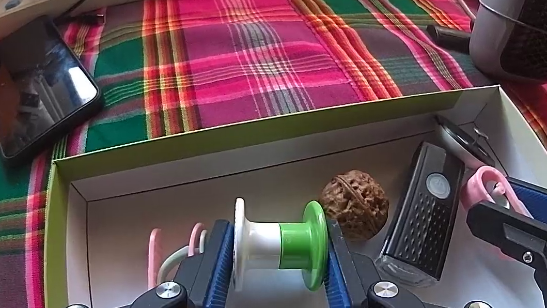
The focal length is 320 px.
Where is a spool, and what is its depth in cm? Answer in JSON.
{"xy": [271, 245], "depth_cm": 10.3}
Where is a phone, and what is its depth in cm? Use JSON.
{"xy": [42, 92], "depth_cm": 16.4}
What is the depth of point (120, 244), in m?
0.124
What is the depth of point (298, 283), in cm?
12.2
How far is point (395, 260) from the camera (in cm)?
11.0
